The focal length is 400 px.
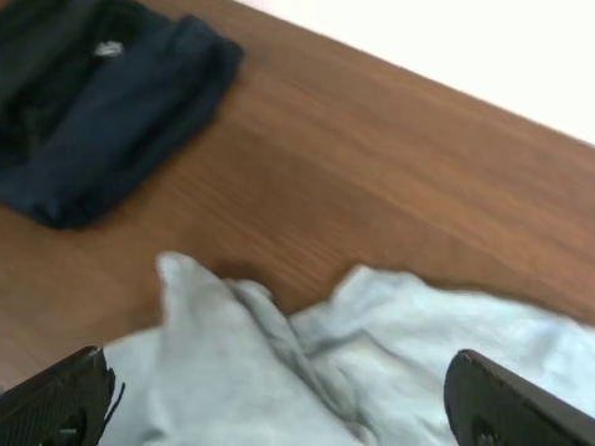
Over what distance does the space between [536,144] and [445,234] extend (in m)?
0.13

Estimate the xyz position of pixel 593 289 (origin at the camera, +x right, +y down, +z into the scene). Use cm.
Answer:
(21.2, 4.8, 29.7)

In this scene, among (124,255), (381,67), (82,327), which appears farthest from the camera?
(381,67)

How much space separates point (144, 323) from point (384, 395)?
0.569 ft

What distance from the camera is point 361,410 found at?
25.8 cm

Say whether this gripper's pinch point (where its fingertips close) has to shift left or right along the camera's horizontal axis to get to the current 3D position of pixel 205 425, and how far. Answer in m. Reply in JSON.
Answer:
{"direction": "left", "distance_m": 0.053}

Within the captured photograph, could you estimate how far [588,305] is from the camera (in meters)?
0.29

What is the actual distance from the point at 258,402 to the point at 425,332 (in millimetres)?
122

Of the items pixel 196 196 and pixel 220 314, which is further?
pixel 196 196

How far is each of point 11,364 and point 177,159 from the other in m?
0.20

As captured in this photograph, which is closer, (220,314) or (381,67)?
(220,314)

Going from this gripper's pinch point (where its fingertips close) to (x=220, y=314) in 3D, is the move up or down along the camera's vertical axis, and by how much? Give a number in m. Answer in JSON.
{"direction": "down", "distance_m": 0.026}

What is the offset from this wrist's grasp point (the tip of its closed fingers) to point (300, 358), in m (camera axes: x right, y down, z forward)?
(0.007, 0.055, 0.172)

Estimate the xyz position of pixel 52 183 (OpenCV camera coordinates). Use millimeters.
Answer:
(-189, -30, 300)

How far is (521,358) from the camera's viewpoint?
27.2cm

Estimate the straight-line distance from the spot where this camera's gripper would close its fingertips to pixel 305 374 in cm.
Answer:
18.1

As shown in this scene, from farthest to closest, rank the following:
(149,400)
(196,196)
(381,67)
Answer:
1. (381,67)
2. (196,196)
3. (149,400)

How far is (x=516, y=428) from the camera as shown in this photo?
7.1 cm

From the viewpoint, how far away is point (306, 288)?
30.0 cm

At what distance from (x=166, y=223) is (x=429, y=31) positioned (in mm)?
289

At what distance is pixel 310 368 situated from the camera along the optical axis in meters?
0.27

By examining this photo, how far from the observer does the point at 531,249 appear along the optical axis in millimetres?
312

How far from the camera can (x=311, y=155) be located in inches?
14.20

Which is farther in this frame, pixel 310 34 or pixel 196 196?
pixel 310 34

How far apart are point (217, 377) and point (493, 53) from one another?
34.1 centimetres

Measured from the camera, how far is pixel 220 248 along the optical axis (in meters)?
0.32

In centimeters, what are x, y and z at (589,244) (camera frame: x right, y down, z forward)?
(22.1, 1.7, 31.3)
